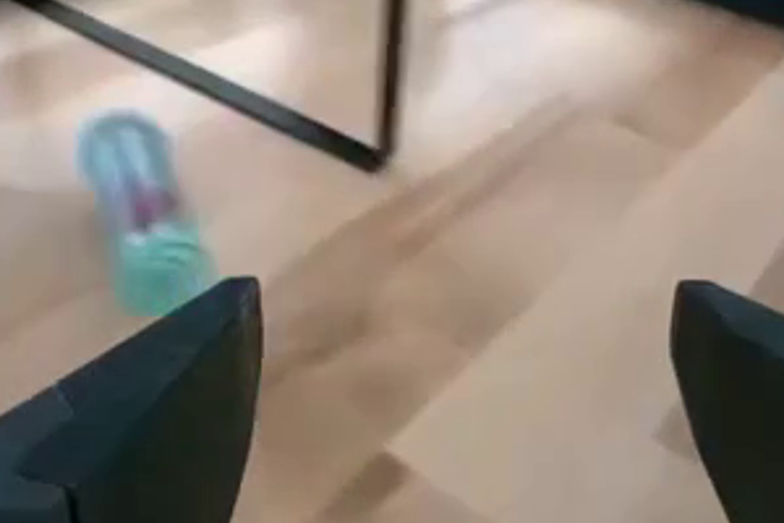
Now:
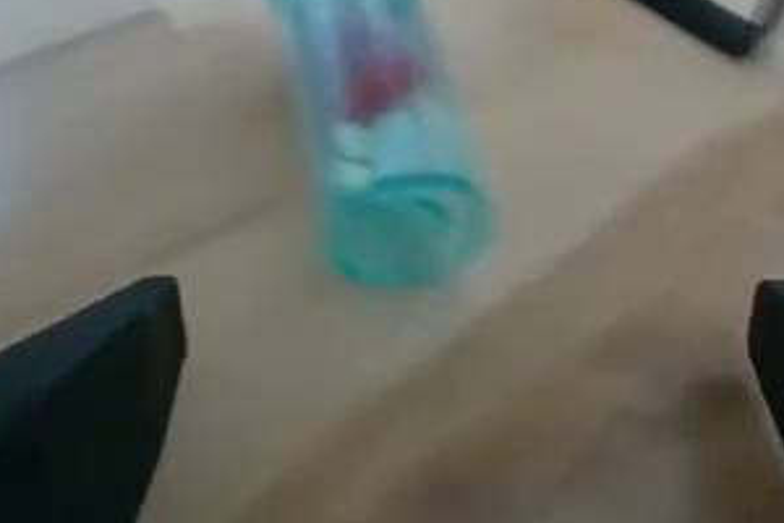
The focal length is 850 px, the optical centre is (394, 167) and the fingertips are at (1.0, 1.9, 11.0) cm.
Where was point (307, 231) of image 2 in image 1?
[112, 293]
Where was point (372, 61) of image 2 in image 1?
[143, 194]
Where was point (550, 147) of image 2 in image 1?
[253, 232]
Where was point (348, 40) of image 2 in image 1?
[124, 184]
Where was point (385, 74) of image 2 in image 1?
[151, 201]
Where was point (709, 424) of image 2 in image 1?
[340, 351]
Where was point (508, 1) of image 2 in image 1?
[228, 155]
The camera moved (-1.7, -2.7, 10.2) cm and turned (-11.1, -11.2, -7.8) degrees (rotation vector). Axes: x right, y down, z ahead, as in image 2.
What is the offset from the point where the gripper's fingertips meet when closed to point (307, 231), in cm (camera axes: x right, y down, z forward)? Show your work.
Match in image 1: (112, 293)
Lens distortion: small
Corrected for the turn = (112, 293) rotated by (11.1, 11.2, 7.8) degrees = (286, 99)
Disparity in y = 99 - 231 = -132 px
Pixels from centre = 99 - 167 = -68 px
Depth = (focal length × move down - pixels from centre × move ahead) / disparity = (850 × (-2.7) - (-68) × 10.2) / (-132) = (-2295 - (-693.6)) / (-132) = -1601.4 / (-132) = 12.1 cm
Right of the camera = (x - centre x) × depth / focal length = (307 - 394) × 12.1 / 850 = -1.2 cm
Down from the camera = (y - centre y) × depth / focal length = (231 - 167) × 12.1 / 850 = 0.9 cm
From the fingertips = (right, down, depth) - fingertips = (-1.2, 0.9, 12.1) - (1.0, 1.9, 11.0) = (-2.2, -1.0, 1.1) cm
Between the fingers? no
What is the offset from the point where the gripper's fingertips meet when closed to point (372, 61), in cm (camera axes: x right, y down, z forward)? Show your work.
Match in image 1: (143, 194)
Lens distortion: small
Corrected for the turn = (143, 194) rotated by (11.1, 11.2, 7.8) degrees = (323, 8)
Disparity in y = 8 - 61 = -53 px
Pixels from centre = 8 - 167 = -159 px
Depth = (focal length × move down - pixels from centre × move ahead) / disparity = (850 × (-2.7) - (-159) × 10.2) / (-53) = (-2295 - (-1621.8)) / (-53) = -673.2 / (-53) = 12.7 cm
Right of the camera = (x - centre x) × depth / focal length = (372 - 394) × 12.7 / 850 = -0.3 cm
Down from the camera = (y - centre y) × depth / focal length = (61 - 167) × 12.7 / 850 = -1.6 cm
From the fingertips = (right, down, depth) - fingertips = (-0.3, -1.6, 12.7) - (1.0, 1.9, 11.0) = (-1.3, -3.5, 1.7) cm
Between the fingers? no
